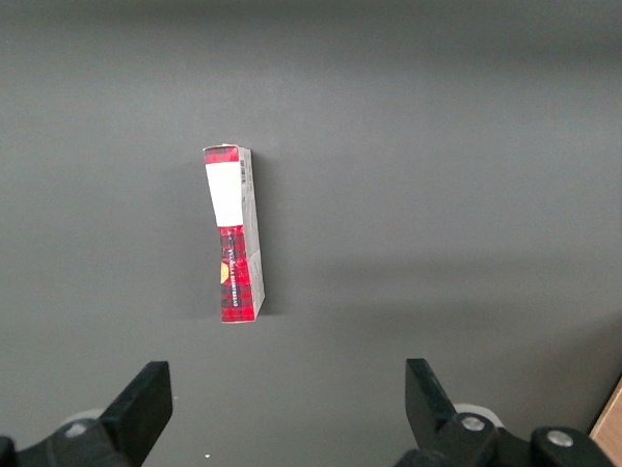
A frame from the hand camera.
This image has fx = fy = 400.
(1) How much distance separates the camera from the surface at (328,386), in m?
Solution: 0.578 m
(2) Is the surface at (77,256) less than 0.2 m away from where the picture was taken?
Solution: no
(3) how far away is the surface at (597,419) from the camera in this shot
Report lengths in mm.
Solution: 589 mm
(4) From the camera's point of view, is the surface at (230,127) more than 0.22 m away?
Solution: yes
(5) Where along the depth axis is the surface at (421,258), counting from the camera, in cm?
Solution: 54.1 cm
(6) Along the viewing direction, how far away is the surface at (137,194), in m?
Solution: 0.528 m
